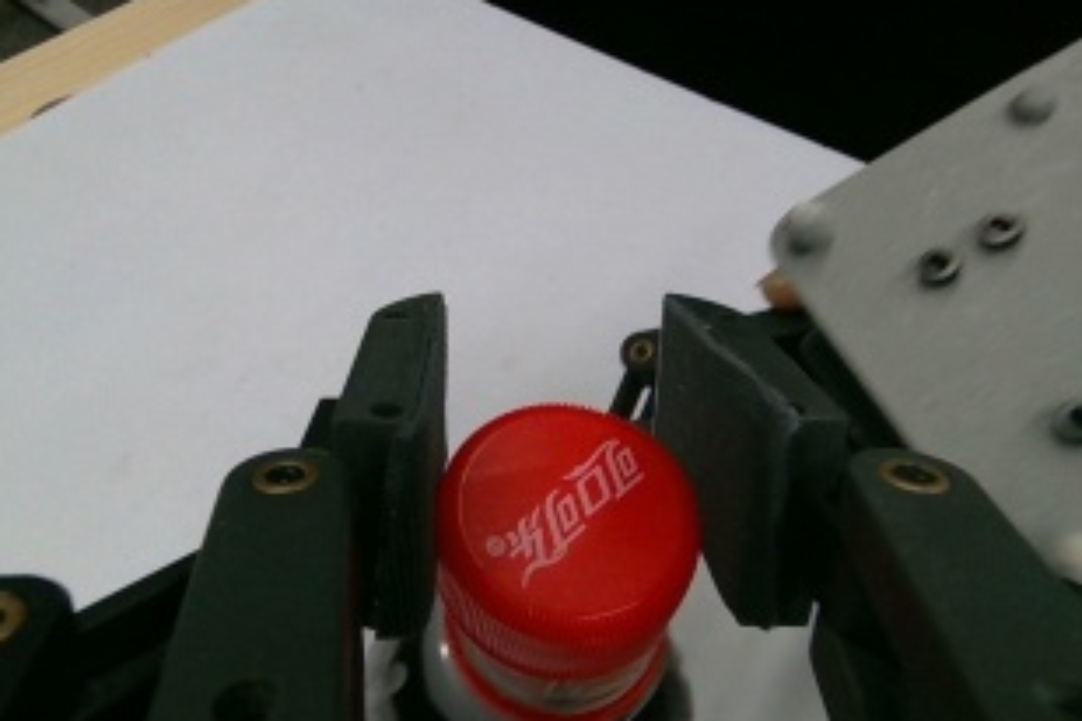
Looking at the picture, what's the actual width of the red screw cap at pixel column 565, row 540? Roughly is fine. About 3 cm
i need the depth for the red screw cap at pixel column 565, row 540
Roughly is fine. About 9 cm
